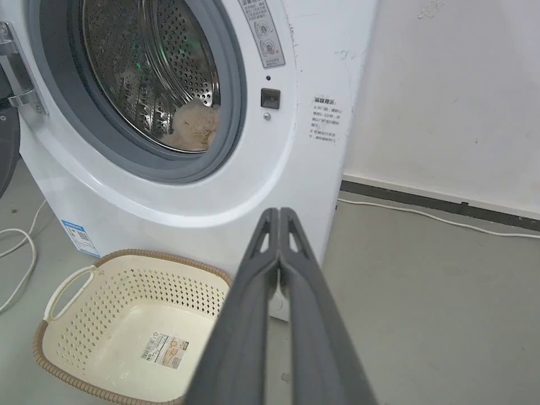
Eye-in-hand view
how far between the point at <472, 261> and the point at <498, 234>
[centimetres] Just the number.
16.5

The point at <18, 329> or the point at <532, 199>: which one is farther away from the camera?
point at <532, 199>

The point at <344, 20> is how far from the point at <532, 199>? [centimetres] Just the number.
91.3

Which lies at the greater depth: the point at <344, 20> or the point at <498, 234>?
point at <498, 234>

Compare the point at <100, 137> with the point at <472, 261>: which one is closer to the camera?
point at <100, 137>

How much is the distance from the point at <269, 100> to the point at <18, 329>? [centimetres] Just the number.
73.2

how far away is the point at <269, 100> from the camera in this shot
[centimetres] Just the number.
32.2

